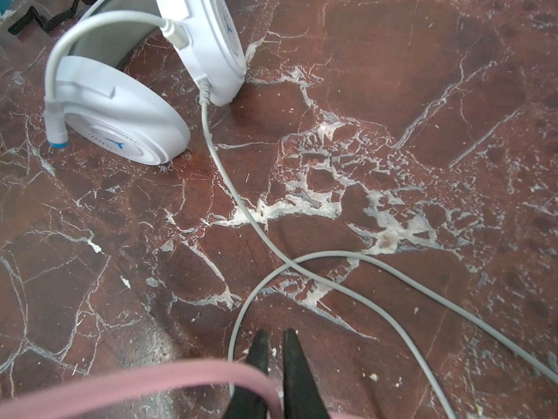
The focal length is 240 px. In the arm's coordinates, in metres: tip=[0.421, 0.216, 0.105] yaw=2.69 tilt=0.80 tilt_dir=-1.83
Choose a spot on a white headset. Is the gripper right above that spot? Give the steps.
White headset: pixel (111, 108)
Where the gripper would land: (294, 314)
Gap right in the image ~ -0.109 m
Gap up in the image ~ 0.125 m
Image right, in the arm's axes = (cos(yaw), sin(yaw)) = (cos(2.69), sin(2.69)) = (-0.900, 0.436)
Image up, in the arm's axes = (-sin(yaw), cos(yaw)) = (-0.436, -0.900)
Move = gap right * image right + gap up * image up = -0.109 * (-0.900, 0.436) + 0.125 * (-0.436, -0.900) = (0.044, -0.160) m
Goal = tip + move = (0.421, 0.216) + (0.044, -0.160) = (0.465, 0.056) m
Length of the move = sqrt(0.044**2 + (-0.160)**2) = 0.166 m
Lined up (within 0.02 m)? 0.166 >= 0.02, so no
